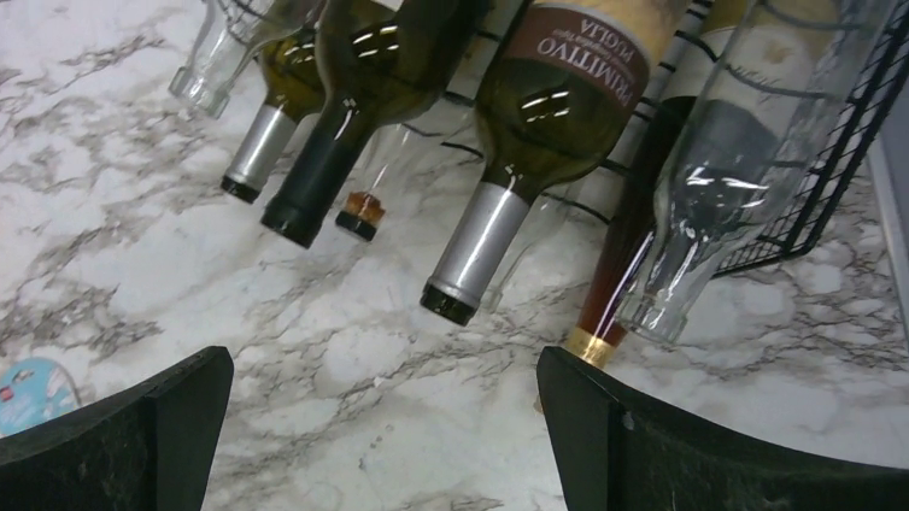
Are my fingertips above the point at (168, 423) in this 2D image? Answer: Yes.
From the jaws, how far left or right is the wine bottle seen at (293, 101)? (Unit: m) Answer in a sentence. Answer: To be in line with the wine bottle seen at (293, 101), the fingertips should slide 0.073 meters to the left.
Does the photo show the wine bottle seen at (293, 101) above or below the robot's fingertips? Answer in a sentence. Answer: In the photo, the wine bottle seen at (293, 101) is above the robot's fingertips.
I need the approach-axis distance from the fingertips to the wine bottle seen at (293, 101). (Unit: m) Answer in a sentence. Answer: The gripper's remaining advance to be level with the wine bottle seen at (293, 101) is 0.261 meters.
